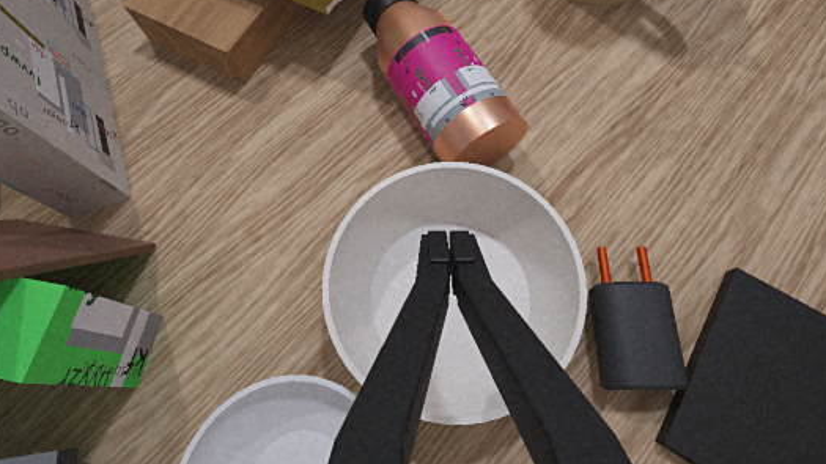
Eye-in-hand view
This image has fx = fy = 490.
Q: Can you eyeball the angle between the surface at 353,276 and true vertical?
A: 25 degrees
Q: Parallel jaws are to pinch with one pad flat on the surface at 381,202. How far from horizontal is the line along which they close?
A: 11 degrees
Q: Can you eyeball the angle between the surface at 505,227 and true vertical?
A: 30 degrees
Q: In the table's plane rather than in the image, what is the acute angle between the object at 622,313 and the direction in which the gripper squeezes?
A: 89 degrees
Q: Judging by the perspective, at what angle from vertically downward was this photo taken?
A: 18 degrees
